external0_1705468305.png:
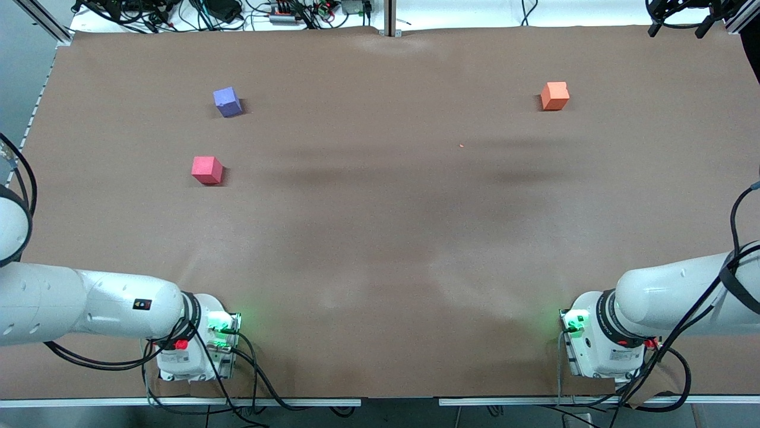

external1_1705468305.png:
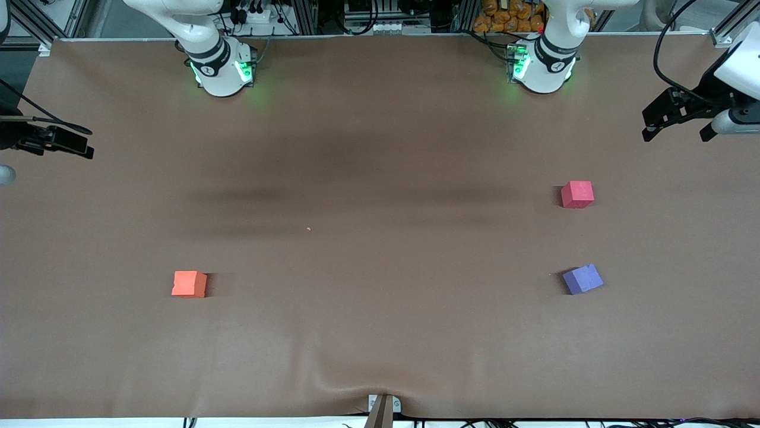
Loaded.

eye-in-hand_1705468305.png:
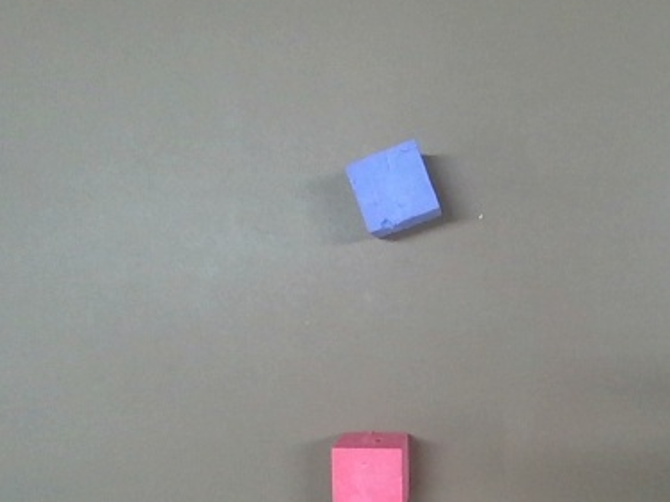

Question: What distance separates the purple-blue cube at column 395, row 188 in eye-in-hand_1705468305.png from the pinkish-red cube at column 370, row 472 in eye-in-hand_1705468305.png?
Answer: Roughly 23.5 cm in a straight line.

